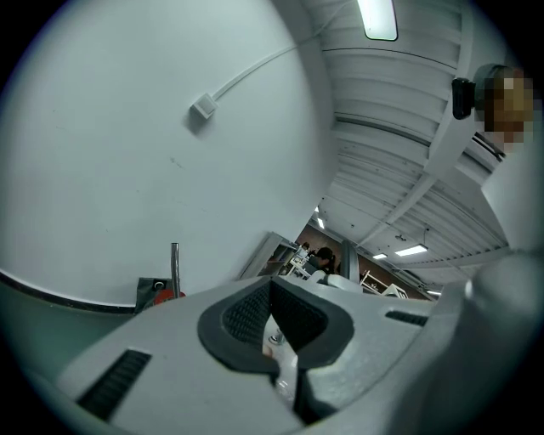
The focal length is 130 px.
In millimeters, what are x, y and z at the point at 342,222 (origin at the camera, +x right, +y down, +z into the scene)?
(2606, 208, 4379)

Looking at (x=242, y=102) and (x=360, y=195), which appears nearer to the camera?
(x=242, y=102)

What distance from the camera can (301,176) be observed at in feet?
4.224

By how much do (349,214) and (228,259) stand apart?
3.697 m

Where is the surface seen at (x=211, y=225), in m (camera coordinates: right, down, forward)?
(-0.382, 0.057, 0.756)

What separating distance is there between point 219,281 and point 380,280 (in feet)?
23.745

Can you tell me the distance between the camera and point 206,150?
0.539 metres

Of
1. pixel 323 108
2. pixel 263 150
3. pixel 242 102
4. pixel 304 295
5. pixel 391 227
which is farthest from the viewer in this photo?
pixel 391 227

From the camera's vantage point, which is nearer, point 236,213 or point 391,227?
point 236,213

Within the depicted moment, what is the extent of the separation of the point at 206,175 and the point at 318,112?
1.166 metres

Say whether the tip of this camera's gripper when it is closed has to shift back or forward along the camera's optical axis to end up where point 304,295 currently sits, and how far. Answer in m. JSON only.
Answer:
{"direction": "back", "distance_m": 0.033}

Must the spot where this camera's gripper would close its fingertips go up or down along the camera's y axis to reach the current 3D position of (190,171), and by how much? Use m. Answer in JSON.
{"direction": "up", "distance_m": 0.269}

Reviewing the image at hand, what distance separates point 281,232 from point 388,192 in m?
2.002

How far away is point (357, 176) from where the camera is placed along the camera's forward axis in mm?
1991

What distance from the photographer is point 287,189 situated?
1.203m

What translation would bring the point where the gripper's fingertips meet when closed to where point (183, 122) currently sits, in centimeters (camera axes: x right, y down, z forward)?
(-37.9, -44.5, 28.9)

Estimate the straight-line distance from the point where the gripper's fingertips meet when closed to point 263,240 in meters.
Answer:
1.215

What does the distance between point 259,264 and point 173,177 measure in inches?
40.34

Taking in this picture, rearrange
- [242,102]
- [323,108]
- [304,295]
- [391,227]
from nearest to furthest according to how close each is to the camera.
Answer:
[304,295], [242,102], [323,108], [391,227]

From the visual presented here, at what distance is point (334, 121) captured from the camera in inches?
50.09

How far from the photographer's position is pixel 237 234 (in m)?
0.974

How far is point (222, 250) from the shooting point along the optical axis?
92.6cm

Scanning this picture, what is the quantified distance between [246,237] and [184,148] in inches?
31.60

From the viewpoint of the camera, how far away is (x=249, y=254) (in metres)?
1.228

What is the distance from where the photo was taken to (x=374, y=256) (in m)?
4.645

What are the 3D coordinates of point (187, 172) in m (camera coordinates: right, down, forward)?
(-0.397, -0.205, 0.520)

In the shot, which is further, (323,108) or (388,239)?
(388,239)
